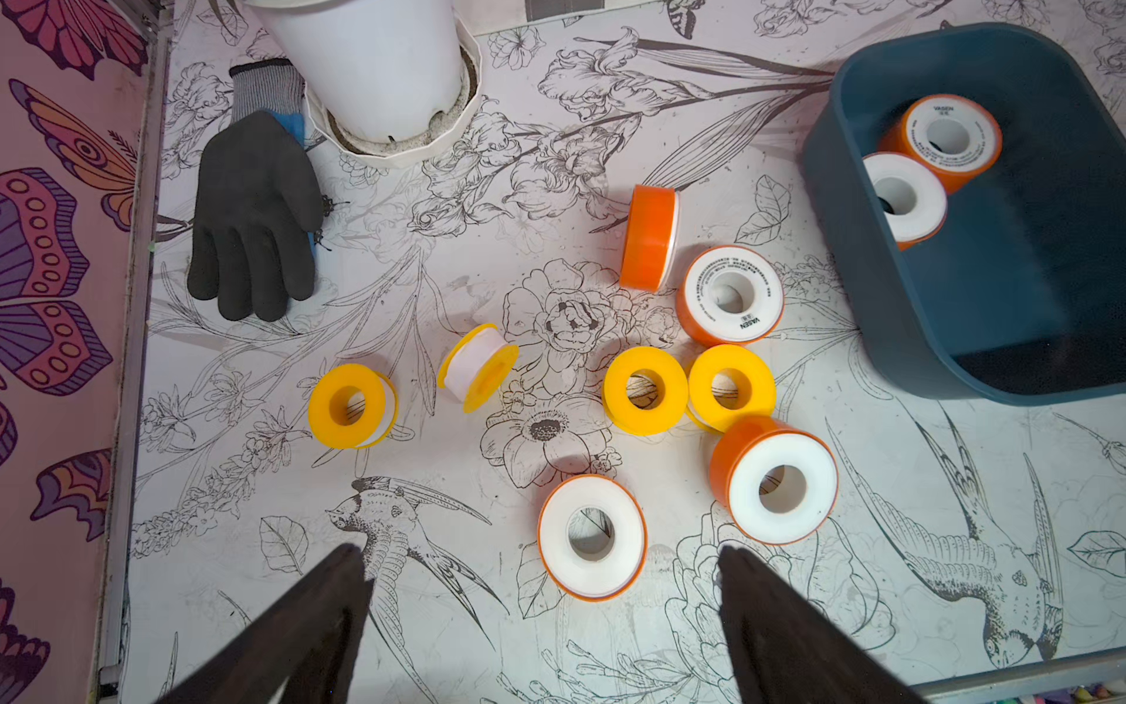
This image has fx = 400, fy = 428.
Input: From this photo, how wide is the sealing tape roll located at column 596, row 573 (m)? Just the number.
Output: 0.072
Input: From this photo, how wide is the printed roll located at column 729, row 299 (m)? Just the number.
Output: 0.075
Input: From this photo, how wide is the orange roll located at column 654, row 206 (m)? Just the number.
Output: 0.033
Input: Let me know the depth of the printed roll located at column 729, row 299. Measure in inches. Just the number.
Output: 12.2
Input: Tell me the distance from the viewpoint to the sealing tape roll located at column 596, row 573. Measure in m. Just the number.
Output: 0.255
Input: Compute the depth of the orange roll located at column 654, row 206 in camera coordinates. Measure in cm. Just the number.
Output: 27.1
